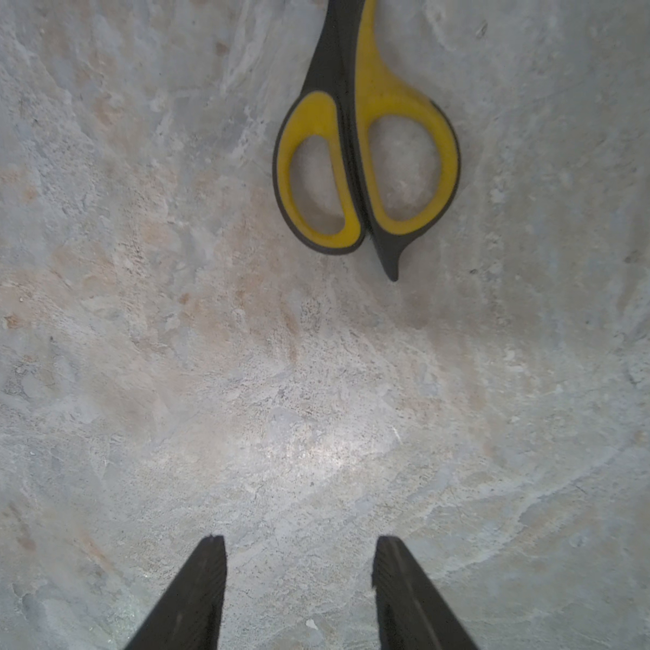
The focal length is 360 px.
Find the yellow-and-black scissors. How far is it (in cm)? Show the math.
Pixel: (352, 91)
Opposite edges: (292, 106), (459, 168)
Span in pixels = sqrt((459 - 292)^2 + (168 - 106)^2) = 178 px
Real span ≈ 6.5 cm
Distance from the camera = focal length * real span / span in pixels = 360 * 6.5 / 178 = 13.1 cm
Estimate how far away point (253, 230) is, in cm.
15.6
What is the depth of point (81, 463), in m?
0.195
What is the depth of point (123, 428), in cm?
18.6
